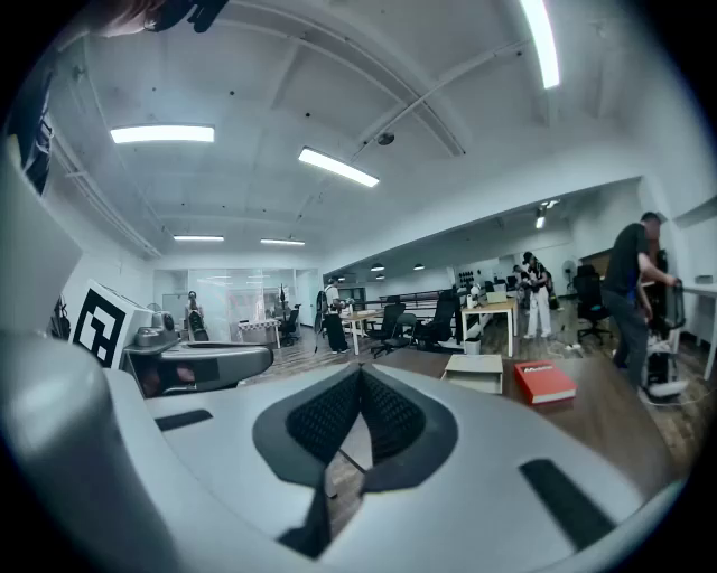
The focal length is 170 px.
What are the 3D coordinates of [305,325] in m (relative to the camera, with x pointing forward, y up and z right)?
(5.287, -1.379, -1.847)

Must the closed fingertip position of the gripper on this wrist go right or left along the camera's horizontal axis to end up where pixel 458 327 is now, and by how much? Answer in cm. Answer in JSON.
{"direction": "right", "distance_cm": 162.9}

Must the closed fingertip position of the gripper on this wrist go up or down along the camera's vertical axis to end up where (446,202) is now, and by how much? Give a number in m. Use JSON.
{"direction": "up", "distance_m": 1.434}

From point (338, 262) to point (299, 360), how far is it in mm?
3092

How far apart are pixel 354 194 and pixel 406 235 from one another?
1572 millimetres

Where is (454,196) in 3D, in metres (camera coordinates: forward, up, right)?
(2.415, 1.439, 1.532)

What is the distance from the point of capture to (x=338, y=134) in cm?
206.1

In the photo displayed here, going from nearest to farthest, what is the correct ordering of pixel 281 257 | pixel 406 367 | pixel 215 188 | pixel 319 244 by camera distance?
pixel 406 367 < pixel 215 188 < pixel 281 257 < pixel 319 244

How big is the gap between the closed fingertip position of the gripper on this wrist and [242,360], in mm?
112

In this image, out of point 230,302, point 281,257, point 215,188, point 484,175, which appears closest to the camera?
point 484,175

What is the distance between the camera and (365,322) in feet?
14.101

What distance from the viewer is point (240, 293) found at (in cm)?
417.6

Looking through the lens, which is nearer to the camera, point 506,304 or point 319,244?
point 506,304

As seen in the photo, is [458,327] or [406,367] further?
[458,327]

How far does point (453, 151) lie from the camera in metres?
2.171

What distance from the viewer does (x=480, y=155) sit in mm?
1968

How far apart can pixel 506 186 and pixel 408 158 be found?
1698 mm

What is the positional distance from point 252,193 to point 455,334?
489.8 centimetres

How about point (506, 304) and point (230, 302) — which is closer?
point (506, 304)

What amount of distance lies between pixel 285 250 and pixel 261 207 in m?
1.670

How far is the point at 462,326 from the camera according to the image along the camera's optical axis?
254.7 centimetres

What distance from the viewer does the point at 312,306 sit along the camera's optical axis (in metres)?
5.409

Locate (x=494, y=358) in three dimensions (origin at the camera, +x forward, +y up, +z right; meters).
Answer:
(0.588, -0.331, 0.580)

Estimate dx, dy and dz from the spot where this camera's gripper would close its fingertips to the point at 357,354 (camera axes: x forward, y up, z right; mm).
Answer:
(2936, -1292, -64)

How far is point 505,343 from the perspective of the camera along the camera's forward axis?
2.281 metres

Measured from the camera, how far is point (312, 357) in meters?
3.116

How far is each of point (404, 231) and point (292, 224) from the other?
3.248 m
